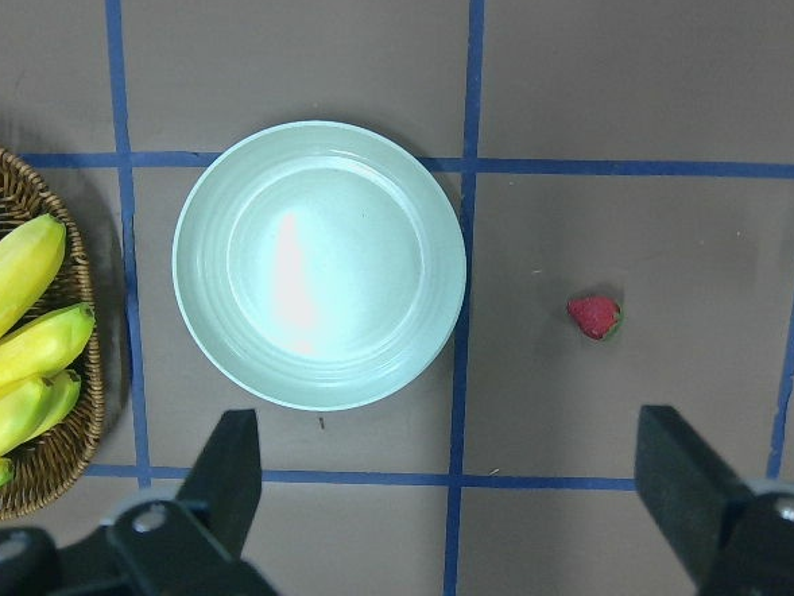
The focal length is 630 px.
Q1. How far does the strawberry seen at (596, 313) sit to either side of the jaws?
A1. The sideways correction needed to align the end effector with the strawberry seen at (596, 313) is 11.4 cm to the right.

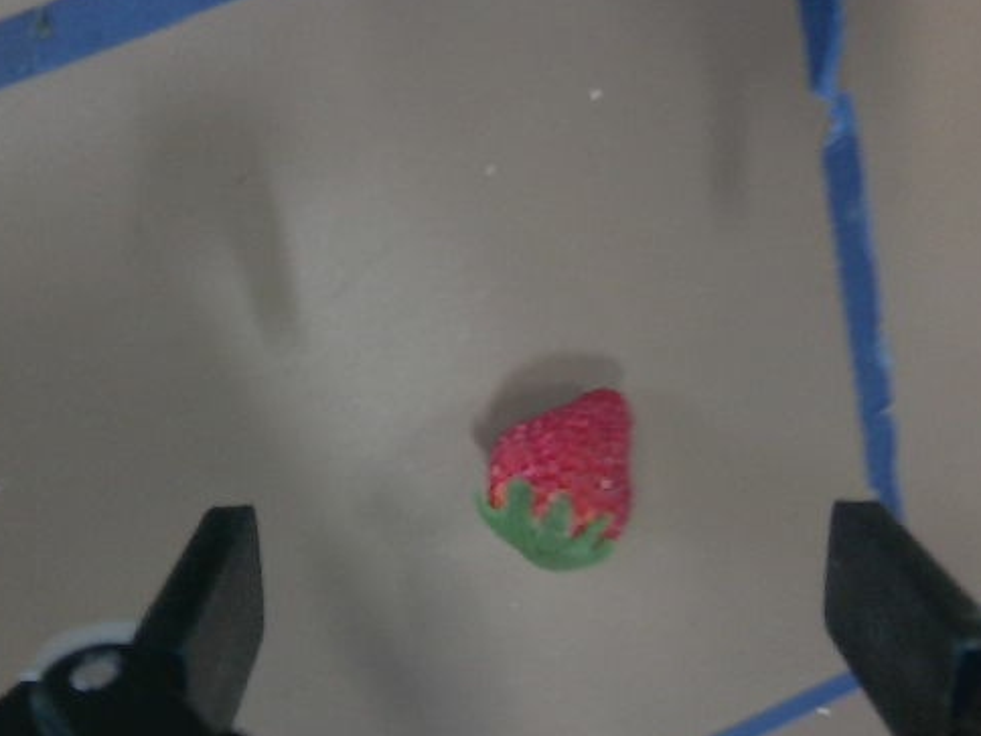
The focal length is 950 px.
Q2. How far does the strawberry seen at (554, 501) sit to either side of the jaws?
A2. The sideways correction needed to align the end effector with the strawberry seen at (554, 501) is 0.5 cm to the right.

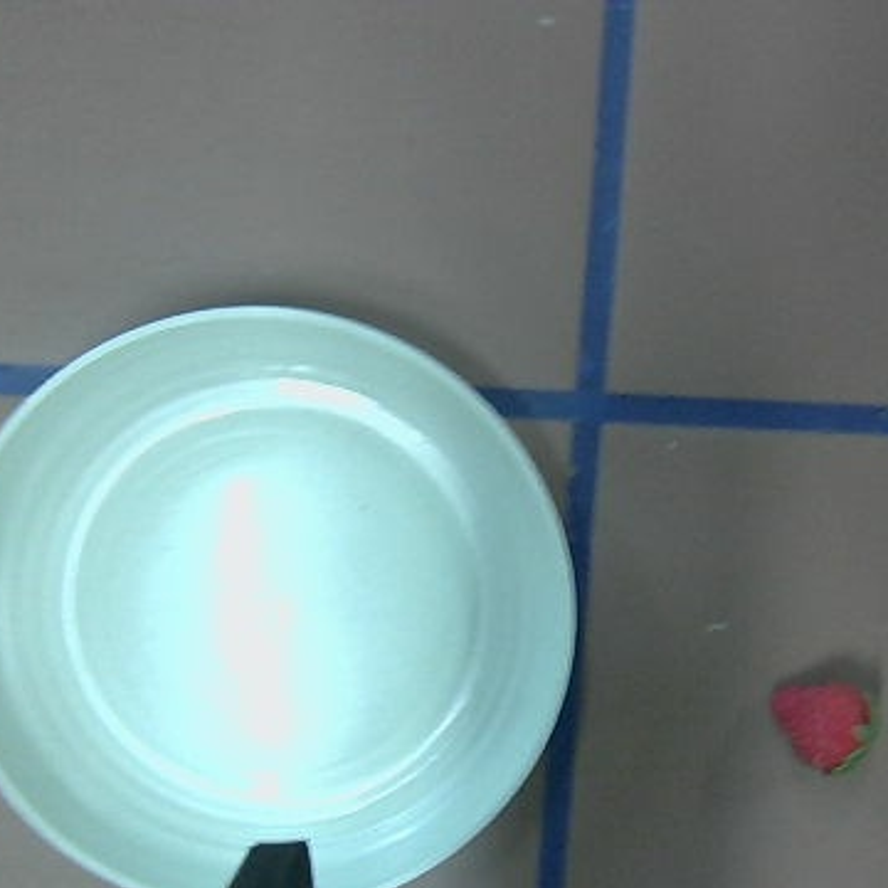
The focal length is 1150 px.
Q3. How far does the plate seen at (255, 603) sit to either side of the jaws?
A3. The sideways correction needed to align the end effector with the plate seen at (255, 603) is 12.3 cm to the left.

